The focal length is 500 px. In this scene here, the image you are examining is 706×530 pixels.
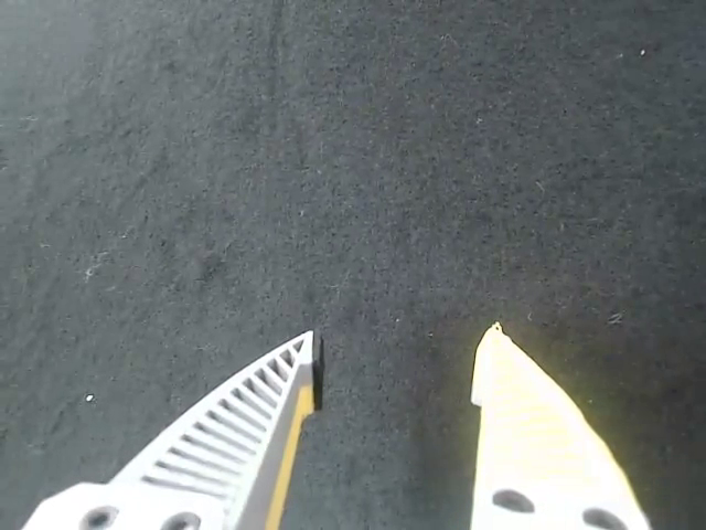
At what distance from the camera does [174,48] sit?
246 millimetres

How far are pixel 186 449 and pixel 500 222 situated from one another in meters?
0.127

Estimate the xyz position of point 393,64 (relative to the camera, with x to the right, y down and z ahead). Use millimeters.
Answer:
(22, -81, 209)

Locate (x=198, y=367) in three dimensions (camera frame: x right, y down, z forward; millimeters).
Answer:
(-53, 40, 186)

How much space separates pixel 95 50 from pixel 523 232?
0.762ft

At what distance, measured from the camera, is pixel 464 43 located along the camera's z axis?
20.4 cm

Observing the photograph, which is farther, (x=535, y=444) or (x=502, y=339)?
(x=502, y=339)

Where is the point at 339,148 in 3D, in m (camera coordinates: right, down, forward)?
(-0.001, -0.045, 0.202)

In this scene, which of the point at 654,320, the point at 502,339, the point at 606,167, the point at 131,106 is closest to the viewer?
the point at 502,339

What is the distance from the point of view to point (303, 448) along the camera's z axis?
0.541 feet

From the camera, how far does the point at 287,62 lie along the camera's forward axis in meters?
0.225

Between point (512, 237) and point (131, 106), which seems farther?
point (131, 106)

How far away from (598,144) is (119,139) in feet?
0.663

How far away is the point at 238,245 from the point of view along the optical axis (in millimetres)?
198

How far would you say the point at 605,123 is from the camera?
0.579 feet

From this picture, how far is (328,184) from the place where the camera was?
0.197 metres

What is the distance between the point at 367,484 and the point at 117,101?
0.207m

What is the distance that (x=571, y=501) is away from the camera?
74mm

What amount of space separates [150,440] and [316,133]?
13.4cm

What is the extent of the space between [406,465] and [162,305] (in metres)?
0.110

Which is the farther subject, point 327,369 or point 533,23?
point 533,23

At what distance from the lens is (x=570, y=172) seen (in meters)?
0.173

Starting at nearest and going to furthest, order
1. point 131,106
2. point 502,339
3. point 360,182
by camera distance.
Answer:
point 502,339 < point 360,182 < point 131,106
